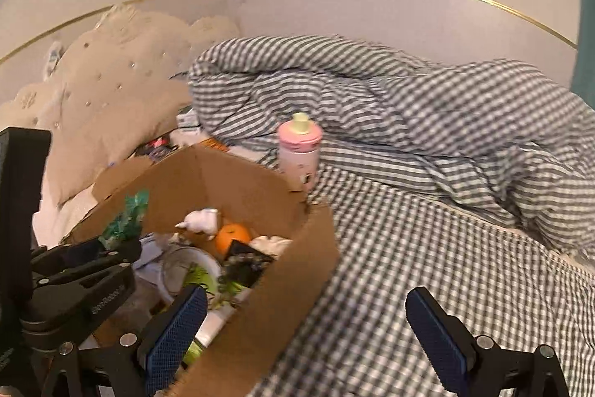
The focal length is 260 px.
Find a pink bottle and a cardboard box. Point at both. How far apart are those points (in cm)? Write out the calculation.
Pink bottle: pixel (299, 137), depth ≈ 44.0 cm
Cardboard box: pixel (198, 177), depth ≈ 41.0 cm
Difference across the image ≈ 18.8 cm
Depth difference = 44.0 - 41.0 = 3.0 cm
Distance = √(difference across the image² + depth difference²) = √(18.8² + 3.0²) = 19.0 cm
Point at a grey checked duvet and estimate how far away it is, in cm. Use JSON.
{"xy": [490, 139], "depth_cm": 37.4}
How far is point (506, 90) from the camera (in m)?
0.315
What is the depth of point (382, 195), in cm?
51.2
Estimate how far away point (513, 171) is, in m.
0.380
